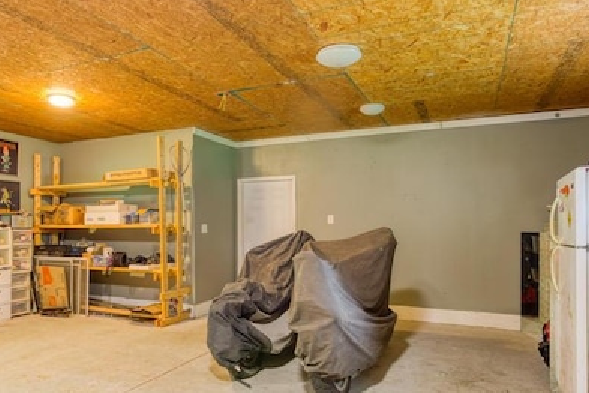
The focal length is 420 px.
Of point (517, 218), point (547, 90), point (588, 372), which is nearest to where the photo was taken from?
point (588, 372)

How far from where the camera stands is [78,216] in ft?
18.5

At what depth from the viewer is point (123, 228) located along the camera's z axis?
6002mm

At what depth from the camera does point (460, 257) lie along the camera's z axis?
571cm

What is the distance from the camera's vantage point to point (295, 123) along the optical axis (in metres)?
5.70

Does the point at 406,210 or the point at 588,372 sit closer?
the point at 588,372

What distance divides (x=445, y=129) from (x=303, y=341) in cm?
402

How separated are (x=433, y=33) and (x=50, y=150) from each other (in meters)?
5.73

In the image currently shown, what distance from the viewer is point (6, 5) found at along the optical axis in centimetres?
240

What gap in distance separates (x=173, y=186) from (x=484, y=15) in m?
3.95

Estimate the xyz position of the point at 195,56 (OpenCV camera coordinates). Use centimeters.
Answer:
(-81, -111, 335)

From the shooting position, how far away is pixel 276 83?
410cm

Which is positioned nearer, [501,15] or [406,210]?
[501,15]

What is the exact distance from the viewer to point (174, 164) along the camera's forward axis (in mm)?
5682

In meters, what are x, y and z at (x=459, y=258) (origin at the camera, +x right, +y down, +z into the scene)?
(2.04, 0.81, 5.71)

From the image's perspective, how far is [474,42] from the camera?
3.42m

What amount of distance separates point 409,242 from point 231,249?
2590mm

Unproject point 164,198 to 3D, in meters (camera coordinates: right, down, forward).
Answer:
(-1.69, 0.03, 5.20)

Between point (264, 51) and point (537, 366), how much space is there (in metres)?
3.61

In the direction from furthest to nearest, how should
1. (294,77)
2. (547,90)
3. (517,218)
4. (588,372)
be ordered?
1. (517,218)
2. (547,90)
3. (294,77)
4. (588,372)

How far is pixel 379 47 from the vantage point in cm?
341

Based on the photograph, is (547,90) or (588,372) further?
(547,90)

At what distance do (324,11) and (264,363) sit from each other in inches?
116
